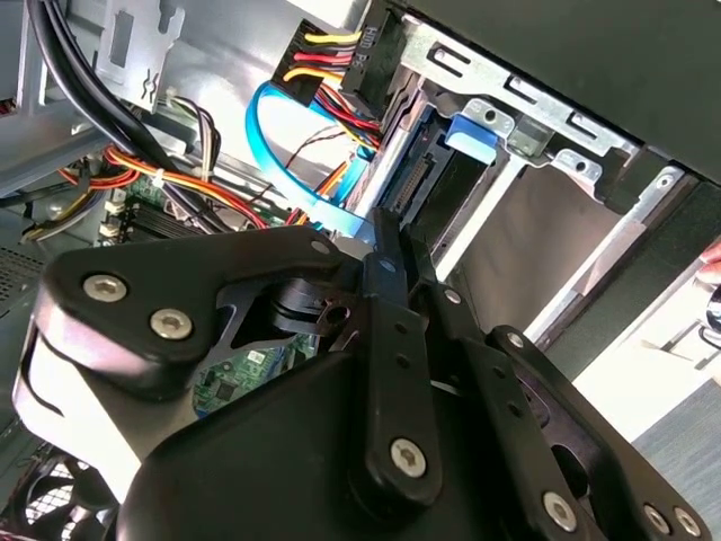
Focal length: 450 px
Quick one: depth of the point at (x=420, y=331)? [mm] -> I'd estimate 97 mm.
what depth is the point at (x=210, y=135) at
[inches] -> Estimated at 9.9 in.
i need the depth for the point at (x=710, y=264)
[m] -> Its depth is about 0.329 m.
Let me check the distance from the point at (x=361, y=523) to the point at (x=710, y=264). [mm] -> Estimated: 376 mm.
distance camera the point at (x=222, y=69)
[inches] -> Maybe 11.3 in.
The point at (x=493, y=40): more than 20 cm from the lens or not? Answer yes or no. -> no
